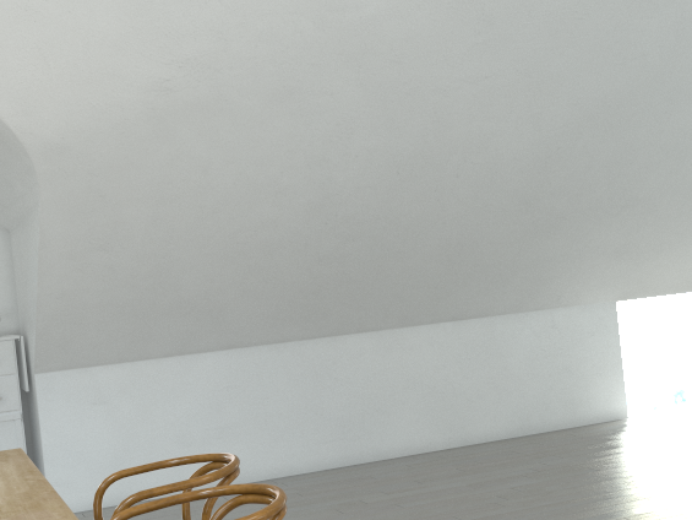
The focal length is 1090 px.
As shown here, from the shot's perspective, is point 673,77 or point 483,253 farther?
point 483,253

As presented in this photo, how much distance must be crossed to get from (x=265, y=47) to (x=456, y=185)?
1.82 meters

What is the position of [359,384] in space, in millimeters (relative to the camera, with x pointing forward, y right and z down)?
(7602, 93, 872)

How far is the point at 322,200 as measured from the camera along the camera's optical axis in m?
6.32

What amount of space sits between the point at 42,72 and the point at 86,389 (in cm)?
260

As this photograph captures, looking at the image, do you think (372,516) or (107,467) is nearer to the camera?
(372,516)

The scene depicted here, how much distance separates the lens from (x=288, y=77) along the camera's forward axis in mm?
5460

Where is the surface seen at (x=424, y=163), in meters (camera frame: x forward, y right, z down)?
(6.35, 0.45, -0.56)

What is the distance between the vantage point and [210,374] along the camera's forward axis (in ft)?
23.6

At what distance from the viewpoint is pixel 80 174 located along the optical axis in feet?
18.1

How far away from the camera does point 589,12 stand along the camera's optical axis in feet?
19.0

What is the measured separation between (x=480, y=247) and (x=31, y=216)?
2.92 m

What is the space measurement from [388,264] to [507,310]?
137cm

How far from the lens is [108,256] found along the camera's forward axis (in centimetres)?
611

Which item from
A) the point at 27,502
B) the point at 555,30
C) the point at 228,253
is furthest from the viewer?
the point at 228,253

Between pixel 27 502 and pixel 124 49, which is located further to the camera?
pixel 124 49

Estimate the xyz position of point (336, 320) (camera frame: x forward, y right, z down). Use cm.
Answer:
(739, -7, 41)

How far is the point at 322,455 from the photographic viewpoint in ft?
24.5

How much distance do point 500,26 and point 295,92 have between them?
1.11 metres

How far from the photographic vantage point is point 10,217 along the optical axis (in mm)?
6786

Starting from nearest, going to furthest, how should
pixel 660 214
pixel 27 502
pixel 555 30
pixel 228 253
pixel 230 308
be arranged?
1. pixel 27 502
2. pixel 555 30
3. pixel 228 253
4. pixel 230 308
5. pixel 660 214

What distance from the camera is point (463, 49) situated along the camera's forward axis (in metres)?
5.70

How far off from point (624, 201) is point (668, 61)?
1.27 meters
